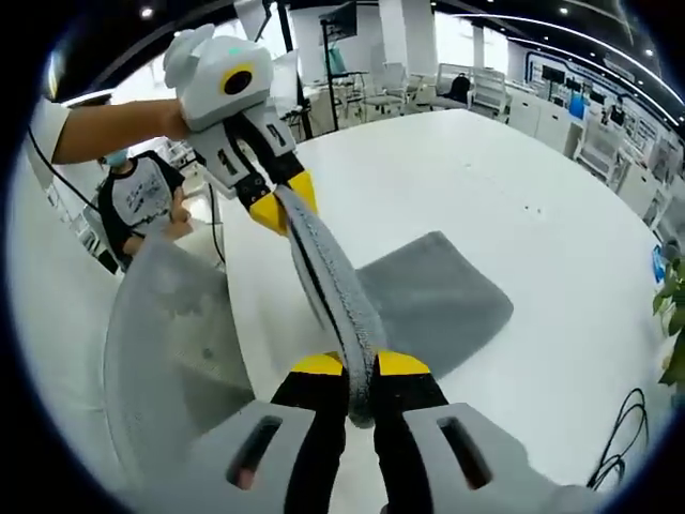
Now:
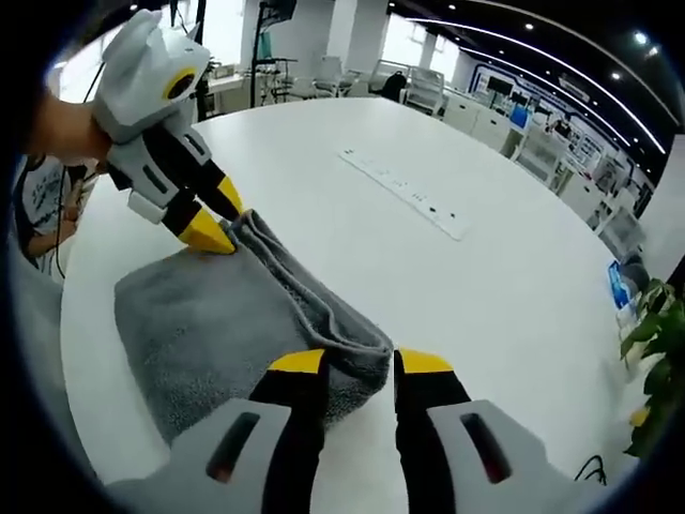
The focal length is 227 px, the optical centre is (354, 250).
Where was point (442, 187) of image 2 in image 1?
[530, 192]
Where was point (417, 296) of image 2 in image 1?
[527, 258]
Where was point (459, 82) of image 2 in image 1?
[515, 74]
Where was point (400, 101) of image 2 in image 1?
[468, 103]
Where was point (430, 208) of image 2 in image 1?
[525, 207]
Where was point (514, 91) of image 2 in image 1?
[567, 77]
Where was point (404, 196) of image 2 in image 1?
[509, 200]
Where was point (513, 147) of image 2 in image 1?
[575, 141]
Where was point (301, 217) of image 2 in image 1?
[456, 214]
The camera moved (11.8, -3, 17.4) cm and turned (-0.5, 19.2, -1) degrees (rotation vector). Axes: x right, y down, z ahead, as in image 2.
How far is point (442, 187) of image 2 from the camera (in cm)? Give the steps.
In image 1: (530, 192)
Lens distortion: too large to triangulate
Depth by eye: about 36.5 cm
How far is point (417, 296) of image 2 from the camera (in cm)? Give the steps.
In image 1: (527, 258)
Lens distortion: too large to triangulate
Depth by eye: about 21.4 cm
